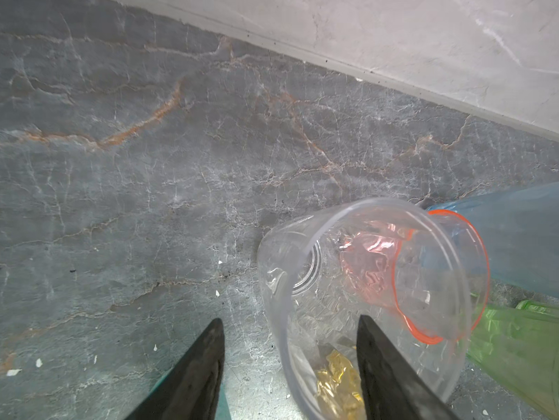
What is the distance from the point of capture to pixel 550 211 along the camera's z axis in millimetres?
144

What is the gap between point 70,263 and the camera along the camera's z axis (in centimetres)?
18.3

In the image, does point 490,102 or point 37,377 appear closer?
point 37,377

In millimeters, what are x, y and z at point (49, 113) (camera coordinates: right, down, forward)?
(-172, -68, 183)

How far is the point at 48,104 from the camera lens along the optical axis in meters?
0.18

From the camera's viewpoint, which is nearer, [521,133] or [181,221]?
[181,221]

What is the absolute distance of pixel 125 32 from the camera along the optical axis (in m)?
0.20

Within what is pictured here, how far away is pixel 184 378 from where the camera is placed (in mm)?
65

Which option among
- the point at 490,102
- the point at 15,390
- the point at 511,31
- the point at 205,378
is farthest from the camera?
the point at 490,102

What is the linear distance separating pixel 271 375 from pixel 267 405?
0.077 feet

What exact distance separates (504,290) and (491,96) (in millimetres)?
235

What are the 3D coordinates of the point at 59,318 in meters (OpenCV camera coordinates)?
(-0.158, 0.073, 0.181)

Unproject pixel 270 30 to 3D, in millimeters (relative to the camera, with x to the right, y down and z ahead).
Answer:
(-8, -163, 222)

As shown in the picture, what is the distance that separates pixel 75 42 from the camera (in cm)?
18.8

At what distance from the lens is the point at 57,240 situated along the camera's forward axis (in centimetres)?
18.2

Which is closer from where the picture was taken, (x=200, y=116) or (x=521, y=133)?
(x=200, y=116)

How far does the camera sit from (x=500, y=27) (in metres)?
0.19

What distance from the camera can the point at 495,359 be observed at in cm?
22.4

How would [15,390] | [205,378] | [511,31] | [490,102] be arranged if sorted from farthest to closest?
[490,102] → [511,31] → [15,390] → [205,378]

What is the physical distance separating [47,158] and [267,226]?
172 mm

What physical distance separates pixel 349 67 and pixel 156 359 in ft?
1.02

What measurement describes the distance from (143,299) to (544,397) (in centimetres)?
33.1

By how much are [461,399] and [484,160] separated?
0.888ft
